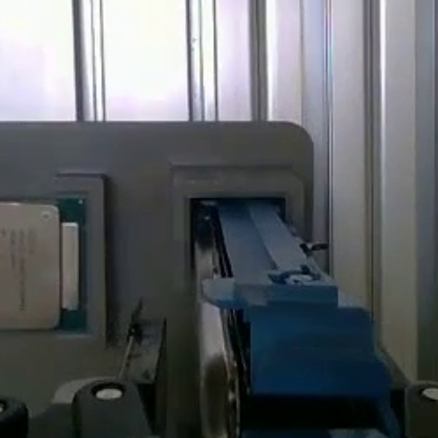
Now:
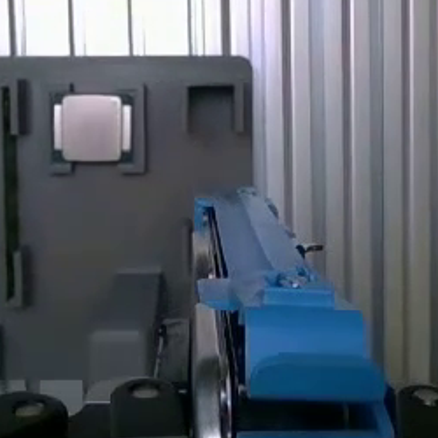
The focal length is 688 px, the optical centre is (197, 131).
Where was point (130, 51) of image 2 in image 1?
[78, 106]
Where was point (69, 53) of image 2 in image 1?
out of view
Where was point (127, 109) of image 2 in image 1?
[70, 227]
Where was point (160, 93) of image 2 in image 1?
[135, 192]
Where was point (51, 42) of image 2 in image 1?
out of view
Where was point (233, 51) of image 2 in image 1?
[274, 109]
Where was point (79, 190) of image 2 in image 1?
out of view
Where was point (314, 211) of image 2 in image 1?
hidden
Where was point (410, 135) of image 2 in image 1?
out of view
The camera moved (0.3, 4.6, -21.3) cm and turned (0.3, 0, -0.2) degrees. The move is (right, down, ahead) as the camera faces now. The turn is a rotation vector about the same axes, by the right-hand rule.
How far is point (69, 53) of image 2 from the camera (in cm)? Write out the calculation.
Match in image 1: out of view, so can't triangulate
Estimated depth ≈ 45.2 cm
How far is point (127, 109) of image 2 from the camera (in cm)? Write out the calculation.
Match in image 1: (70, 227)
Lens distortion: small
With the camera's turn undone = (70, 227) rotated by (-0.3, 0, 0.2) degrees = (70, 230)
Disparity in y = 230 − 109 = 121 px
Pixels from centre = 230 − 131 = 99 px
Depth = (focal length × move down − pixels from centre × move ahead) ÷ disparity = (688 × 4.6 − 99 × (-21.3)) ÷ 121 = (3164.8 − (-2108.7)) ÷ 121 = 5273.5 ÷ 121 = 43.6 cm
